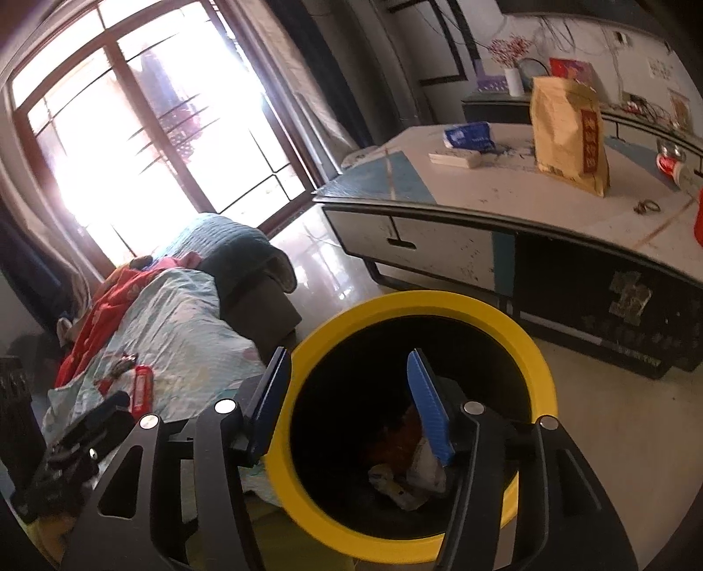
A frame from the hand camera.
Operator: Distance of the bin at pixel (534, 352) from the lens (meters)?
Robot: ~0.200 meters
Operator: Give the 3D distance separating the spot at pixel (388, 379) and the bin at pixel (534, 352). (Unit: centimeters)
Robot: ~20.5 centimeters
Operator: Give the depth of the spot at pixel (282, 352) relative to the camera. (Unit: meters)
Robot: ~0.113 meters
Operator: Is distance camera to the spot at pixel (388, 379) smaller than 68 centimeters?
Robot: Yes
